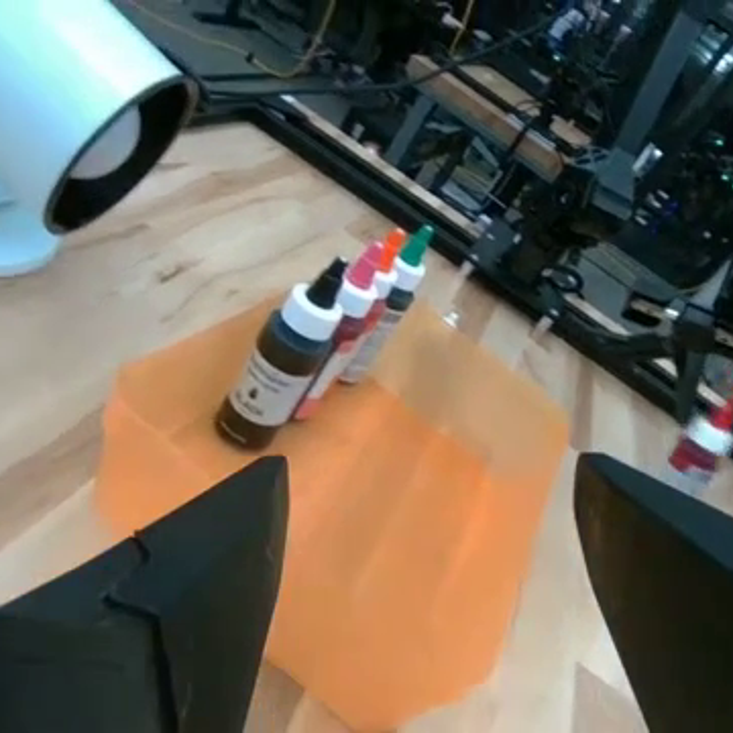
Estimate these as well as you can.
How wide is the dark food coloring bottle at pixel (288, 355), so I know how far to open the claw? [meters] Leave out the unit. 0.033
